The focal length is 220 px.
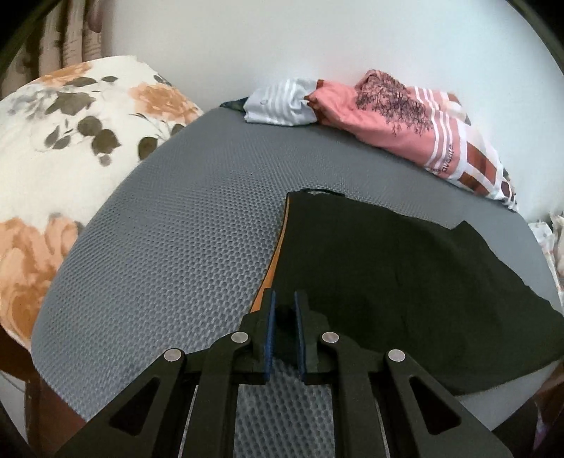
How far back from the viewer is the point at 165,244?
0.601 ft

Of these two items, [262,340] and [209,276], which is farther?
[209,276]

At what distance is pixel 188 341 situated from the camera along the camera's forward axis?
0.439ft

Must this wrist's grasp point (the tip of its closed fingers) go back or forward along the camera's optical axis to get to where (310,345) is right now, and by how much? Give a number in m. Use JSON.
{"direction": "back", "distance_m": 0.057}

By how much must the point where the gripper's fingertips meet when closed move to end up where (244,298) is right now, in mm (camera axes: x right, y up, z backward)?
(-30, -13, -34)

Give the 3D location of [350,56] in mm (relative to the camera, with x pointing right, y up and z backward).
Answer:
(167, 448, -377)

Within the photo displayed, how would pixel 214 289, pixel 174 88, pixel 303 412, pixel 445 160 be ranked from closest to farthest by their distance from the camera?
pixel 303 412 → pixel 214 289 → pixel 445 160 → pixel 174 88

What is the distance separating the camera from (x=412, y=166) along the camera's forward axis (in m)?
0.394

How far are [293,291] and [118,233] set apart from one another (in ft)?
0.617

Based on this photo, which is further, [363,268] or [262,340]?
[363,268]

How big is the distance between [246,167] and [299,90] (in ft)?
0.842

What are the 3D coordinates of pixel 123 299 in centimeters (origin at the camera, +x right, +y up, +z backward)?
(-13.3, -5.2, -14.0)

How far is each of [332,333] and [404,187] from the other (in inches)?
13.09

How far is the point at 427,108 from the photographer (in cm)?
33.4

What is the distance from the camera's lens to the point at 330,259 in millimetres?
178

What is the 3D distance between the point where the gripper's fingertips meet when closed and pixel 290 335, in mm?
29

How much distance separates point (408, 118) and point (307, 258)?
0.391 meters

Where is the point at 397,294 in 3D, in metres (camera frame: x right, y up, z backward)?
(0.099, -0.049, -0.165)

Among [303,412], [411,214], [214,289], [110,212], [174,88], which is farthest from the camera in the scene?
[174,88]

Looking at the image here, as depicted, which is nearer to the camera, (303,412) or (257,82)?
(303,412)

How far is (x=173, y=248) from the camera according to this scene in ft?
0.598

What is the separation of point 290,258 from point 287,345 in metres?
0.070

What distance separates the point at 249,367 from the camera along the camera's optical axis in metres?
0.065

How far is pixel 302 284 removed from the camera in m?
0.160

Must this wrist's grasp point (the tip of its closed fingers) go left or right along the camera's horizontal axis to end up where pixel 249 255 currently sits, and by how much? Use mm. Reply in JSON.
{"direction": "left", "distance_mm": 29}

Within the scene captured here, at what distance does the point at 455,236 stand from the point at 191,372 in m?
0.333

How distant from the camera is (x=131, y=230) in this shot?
186 mm
